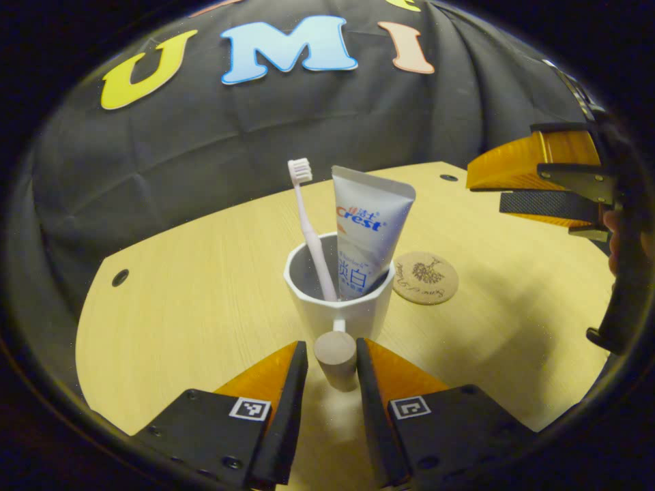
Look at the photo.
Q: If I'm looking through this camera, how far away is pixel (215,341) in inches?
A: 8.7 in
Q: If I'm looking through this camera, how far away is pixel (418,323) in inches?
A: 8.8 in
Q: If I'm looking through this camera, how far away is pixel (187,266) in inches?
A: 13.6 in
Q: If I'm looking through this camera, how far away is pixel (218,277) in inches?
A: 12.5 in
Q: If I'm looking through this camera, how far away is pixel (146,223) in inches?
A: 20.6 in
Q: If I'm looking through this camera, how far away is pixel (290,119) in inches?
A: 21.4 in
